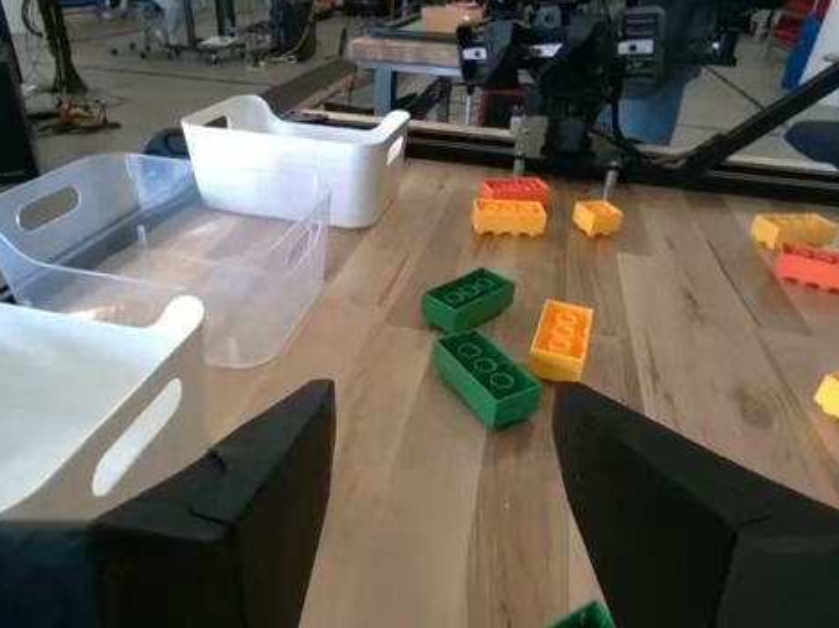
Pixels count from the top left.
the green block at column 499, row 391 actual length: 69 millimeters
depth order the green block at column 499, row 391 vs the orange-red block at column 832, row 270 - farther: The orange-red block
